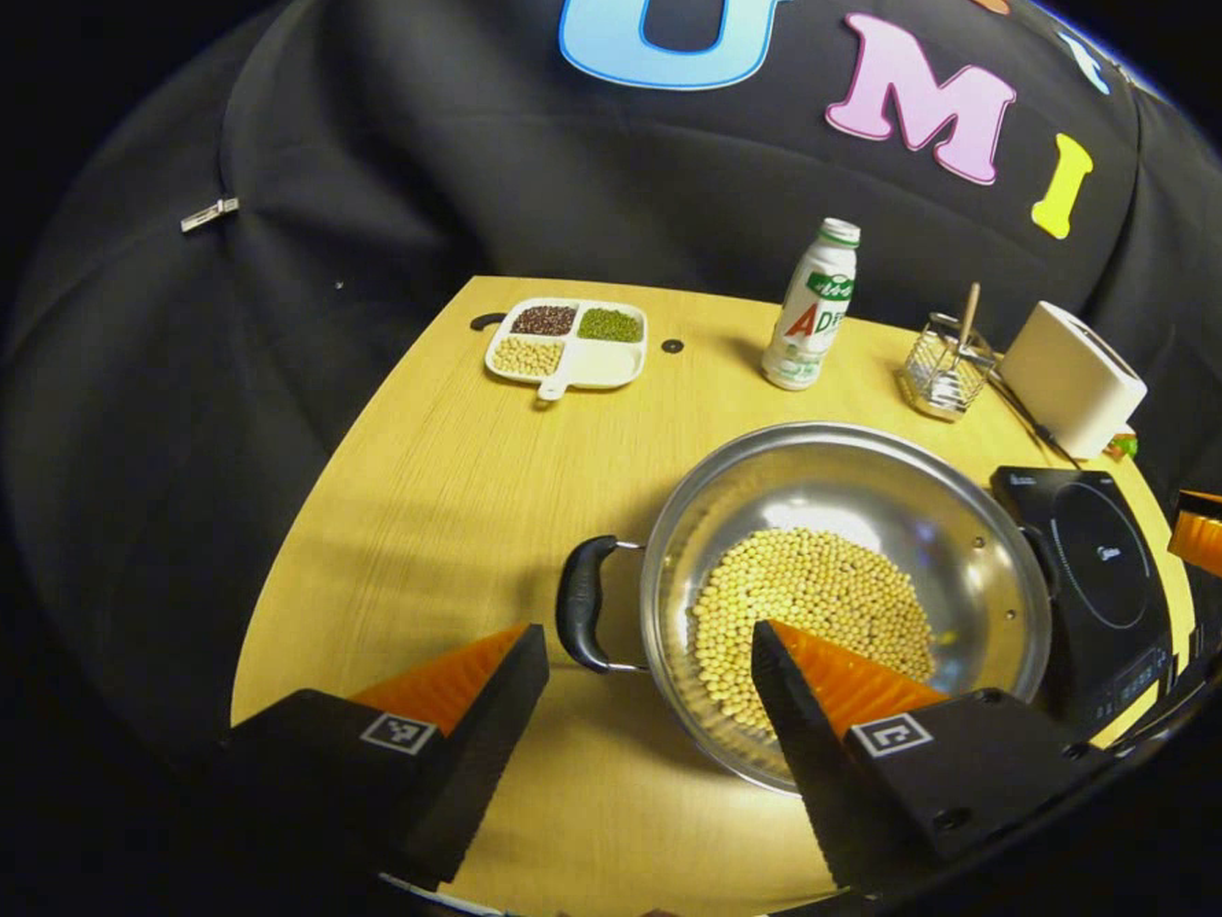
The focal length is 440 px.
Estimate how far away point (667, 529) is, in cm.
22.5
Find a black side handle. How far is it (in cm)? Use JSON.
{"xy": [581, 575], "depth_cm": 19.5}
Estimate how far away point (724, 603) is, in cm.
26.2
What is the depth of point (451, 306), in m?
0.496
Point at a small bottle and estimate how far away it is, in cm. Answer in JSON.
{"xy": [820, 290], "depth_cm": 37.2}
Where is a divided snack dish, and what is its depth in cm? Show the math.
Position in the image: (600, 363)
Edge pixels: (491, 342), (644, 357)
Span in pixels = √((644 - 491)² + (357 - 342)²) = 154 px
Physical span ≈ 16.0 cm
Distance from the camera = focal length · physical span / span in pixels = 440 · 16.0 / 154 = 45.7 cm
